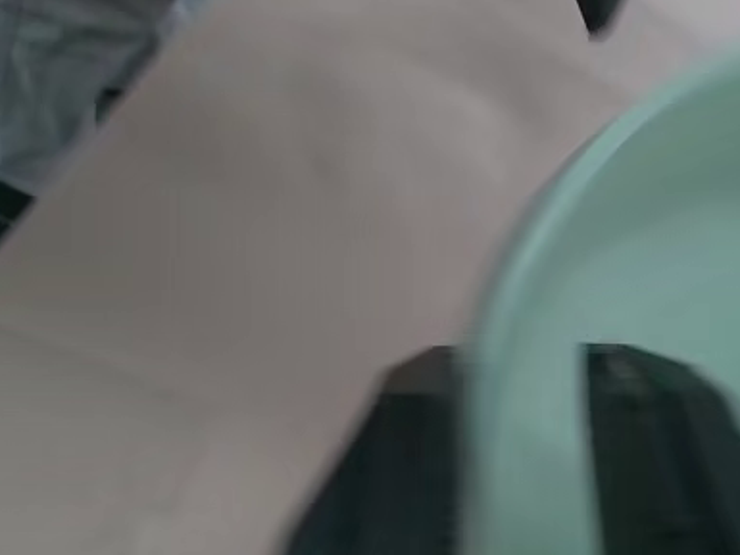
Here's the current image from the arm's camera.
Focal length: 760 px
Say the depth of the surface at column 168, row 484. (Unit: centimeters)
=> Depth: 21.1 cm.
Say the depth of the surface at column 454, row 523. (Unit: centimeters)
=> Depth: 6.6 cm.
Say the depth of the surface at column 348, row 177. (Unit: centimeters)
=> Depth: 28.5 cm.
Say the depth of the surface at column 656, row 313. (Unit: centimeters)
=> Depth: 11.8 cm.
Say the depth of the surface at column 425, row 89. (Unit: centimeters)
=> Depth: 32.4 cm.
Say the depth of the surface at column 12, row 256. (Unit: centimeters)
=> Depth: 23.0 cm.
